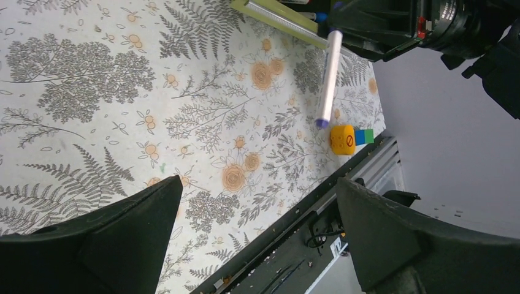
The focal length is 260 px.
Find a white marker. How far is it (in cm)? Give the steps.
Location: (335, 38)
Edges: (321, 128), (336, 31)
Size in pixels = √((336 - 321)² + (128 - 31)²) = 98 px
Real size ≈ 9.4 cm
Depth = focal length · real size / size in pixels = 260 · 9.4 / 98 = 24.9 cm
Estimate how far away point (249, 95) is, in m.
0.418
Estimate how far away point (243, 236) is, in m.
0.407
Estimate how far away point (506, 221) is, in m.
0.635
